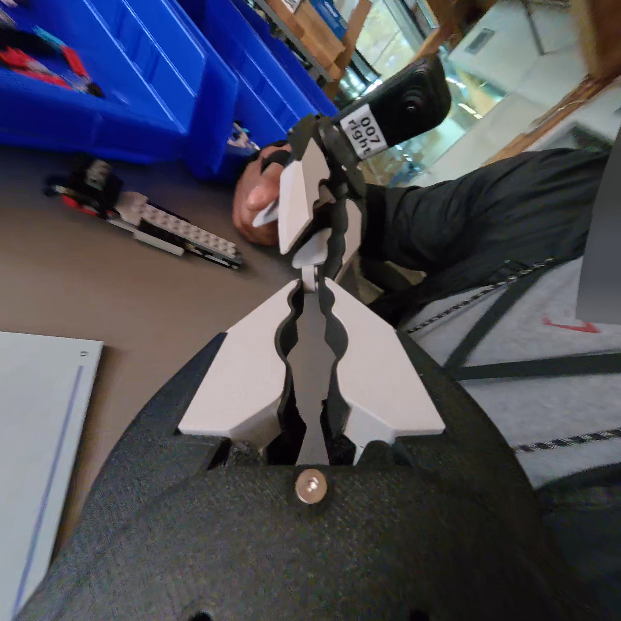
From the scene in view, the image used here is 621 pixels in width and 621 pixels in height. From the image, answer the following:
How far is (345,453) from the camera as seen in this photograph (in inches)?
7.93

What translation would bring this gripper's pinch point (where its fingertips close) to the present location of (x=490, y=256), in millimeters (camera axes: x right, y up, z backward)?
(234, 55, -187)

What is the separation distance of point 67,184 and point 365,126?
0.22m

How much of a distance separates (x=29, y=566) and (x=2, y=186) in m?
0.19

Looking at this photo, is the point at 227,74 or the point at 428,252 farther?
the point at 428,252

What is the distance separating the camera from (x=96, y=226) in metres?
0.18

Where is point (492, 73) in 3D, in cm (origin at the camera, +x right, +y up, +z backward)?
(291.0, 377.8, -416.0)

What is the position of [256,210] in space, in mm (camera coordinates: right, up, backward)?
(-42, 79, -204)

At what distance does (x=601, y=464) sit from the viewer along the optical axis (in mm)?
198

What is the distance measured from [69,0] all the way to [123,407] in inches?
13.57

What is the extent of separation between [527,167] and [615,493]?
0.35 meters

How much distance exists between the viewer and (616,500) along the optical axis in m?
0.19

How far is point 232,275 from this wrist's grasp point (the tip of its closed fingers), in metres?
0.11

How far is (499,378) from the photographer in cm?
27.2

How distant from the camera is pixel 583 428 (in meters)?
0.21

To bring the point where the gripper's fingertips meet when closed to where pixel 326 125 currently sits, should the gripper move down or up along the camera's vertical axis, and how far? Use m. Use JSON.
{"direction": "up", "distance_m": 0.133}

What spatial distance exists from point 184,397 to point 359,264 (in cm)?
55.8

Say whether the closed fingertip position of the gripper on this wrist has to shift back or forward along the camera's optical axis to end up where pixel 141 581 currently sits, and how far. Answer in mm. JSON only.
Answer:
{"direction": "back", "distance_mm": 113}

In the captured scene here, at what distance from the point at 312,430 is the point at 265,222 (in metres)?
0.16

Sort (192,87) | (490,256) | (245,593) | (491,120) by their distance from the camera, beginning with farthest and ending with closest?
(491,120), (490,256), (192,87), (245,593)

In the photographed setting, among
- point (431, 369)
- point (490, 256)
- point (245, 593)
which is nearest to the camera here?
point (245, 593)

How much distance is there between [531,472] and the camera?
0.728 ft

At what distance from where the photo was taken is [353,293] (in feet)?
1.27

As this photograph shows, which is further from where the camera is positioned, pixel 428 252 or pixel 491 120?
pixel 491 120

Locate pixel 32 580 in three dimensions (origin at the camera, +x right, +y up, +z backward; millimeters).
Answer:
(-97, -94, -91)

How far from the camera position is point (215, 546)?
0.04 m
